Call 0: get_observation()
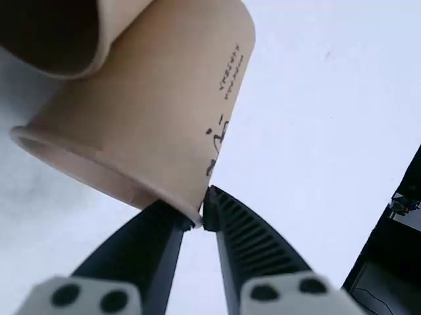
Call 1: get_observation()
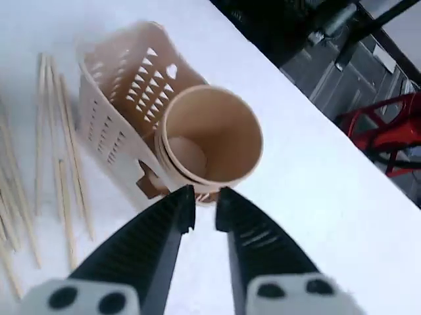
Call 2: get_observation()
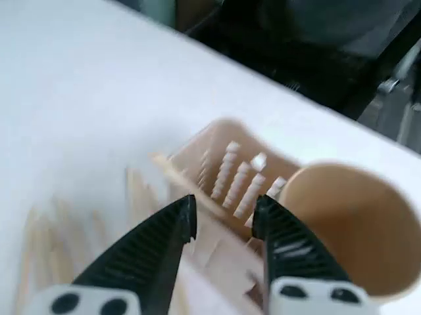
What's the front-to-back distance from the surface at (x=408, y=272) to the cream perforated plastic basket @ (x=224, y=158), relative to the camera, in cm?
roughly 11.2cm

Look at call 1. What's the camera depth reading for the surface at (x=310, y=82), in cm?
roughly 156.0cm

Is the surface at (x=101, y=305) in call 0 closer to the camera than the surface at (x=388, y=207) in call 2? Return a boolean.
true

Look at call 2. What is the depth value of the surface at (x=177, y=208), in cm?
roughly 12.0cm

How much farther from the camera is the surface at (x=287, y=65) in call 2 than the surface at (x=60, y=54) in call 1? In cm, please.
43.4cm

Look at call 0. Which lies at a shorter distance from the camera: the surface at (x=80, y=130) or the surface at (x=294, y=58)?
the surface at (x=80, y=130)

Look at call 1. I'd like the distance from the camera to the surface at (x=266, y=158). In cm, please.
roughly 44.2cm

